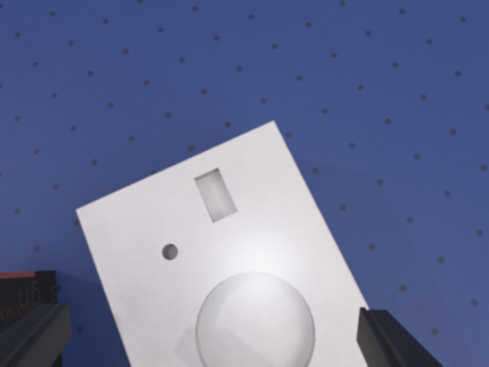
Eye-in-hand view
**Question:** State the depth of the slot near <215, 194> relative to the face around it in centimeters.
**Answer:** 0.5

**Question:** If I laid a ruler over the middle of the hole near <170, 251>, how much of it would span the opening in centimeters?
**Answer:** 0.5

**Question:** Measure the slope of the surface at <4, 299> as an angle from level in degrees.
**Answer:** 90

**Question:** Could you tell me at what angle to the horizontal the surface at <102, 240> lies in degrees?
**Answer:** 0

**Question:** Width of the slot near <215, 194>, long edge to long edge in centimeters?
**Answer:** 0.9

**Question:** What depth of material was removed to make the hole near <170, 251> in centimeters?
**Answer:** 0.8

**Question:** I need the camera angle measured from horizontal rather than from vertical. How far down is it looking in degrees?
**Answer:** 78

